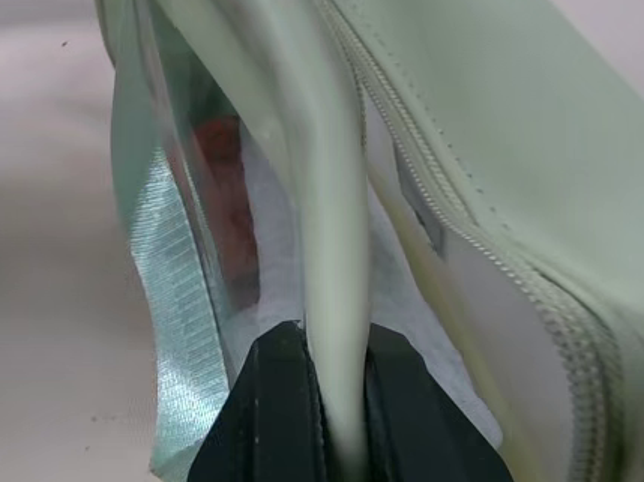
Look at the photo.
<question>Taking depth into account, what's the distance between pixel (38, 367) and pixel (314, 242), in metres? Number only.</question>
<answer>0.172</answer>
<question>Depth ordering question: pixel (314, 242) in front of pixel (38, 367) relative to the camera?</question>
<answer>Yes</answer>
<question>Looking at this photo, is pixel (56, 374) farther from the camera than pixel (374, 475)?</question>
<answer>Yes</answer>
